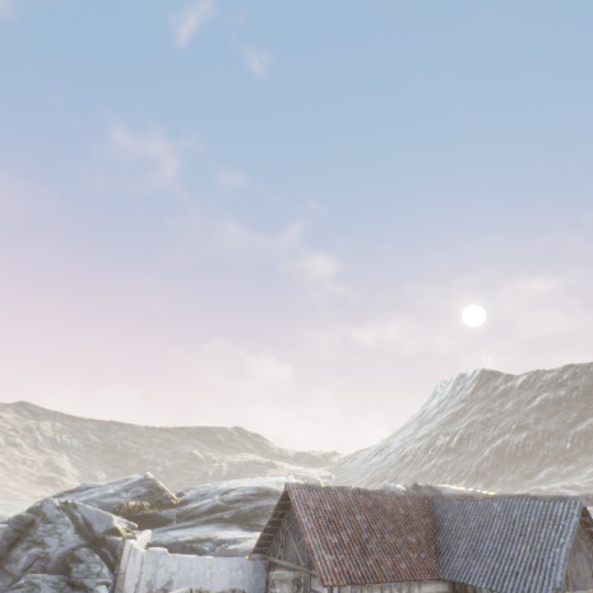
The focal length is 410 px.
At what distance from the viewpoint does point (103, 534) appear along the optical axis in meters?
23.3

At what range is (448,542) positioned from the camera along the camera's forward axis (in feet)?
50.7

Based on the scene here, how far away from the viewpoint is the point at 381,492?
17701 millimetres

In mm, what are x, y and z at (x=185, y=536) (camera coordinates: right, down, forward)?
(-7004, 15563, 25218)

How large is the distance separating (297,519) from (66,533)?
15254mm

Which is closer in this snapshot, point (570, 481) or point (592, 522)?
point (592, 522)

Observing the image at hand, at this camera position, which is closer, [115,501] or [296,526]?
[296,526]

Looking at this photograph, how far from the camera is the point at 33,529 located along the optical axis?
75.7ft

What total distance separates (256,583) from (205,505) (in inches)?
600

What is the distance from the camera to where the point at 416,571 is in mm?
13948

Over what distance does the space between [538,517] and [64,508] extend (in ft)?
84.7

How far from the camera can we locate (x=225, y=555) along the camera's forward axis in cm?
2000

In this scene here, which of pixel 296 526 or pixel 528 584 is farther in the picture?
pixel 296 526

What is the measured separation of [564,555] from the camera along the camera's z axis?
1175 centimetres

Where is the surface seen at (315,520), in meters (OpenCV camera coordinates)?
(0.76, 8.54, 14.49)

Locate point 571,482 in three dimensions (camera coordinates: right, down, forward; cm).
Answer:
(4963, 3396, 6695)

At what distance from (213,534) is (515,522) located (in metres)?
18.8

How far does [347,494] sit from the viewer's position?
16681 mm

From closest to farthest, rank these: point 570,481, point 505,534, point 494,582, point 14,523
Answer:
point 494,582 < point 505,534 < point 14,523 < point 570,481

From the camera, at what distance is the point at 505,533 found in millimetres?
13959

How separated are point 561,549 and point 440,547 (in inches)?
195

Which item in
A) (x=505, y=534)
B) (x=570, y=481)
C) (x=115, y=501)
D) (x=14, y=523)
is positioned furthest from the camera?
(x=570, y=481)

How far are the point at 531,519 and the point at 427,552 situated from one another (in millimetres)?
4219
